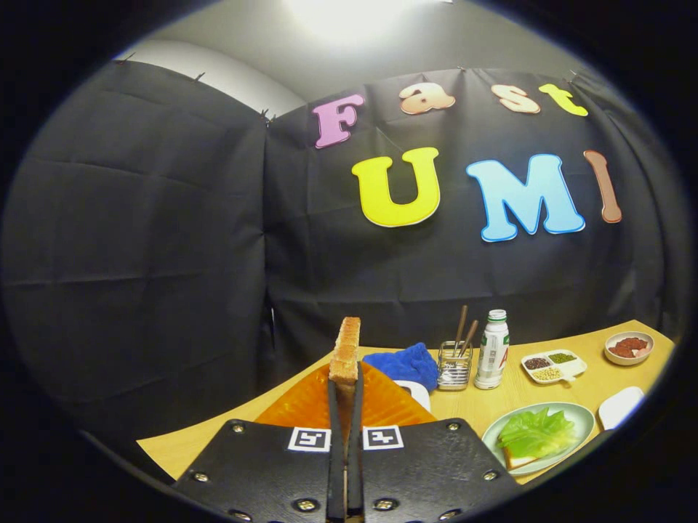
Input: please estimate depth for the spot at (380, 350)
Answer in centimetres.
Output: Approx. 73.3 centimetres
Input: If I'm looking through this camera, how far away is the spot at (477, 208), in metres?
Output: Approx. 0.637 metres
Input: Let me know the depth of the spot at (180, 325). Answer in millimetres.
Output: Approx. 630 millimetres
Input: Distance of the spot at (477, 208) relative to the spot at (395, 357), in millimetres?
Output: Approx. 543 millimetres
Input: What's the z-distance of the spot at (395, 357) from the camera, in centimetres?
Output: Approx. 52.2 centimetres
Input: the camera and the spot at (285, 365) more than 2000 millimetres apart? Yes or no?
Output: No
